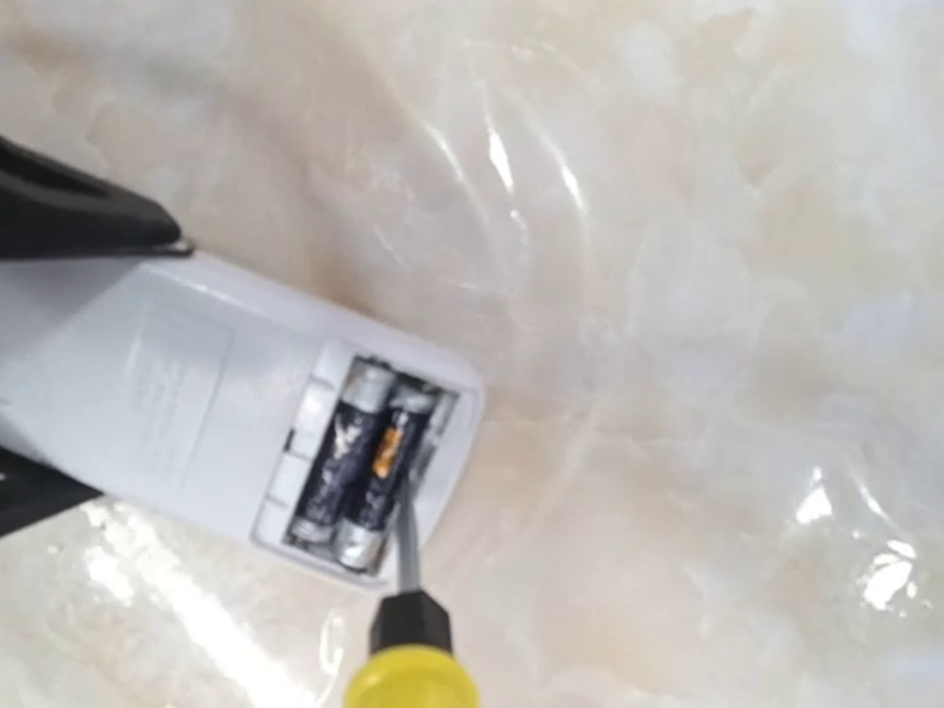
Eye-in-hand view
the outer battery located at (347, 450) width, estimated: 10 mm.
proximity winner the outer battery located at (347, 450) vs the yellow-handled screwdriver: The yellow-handled screwdriver.
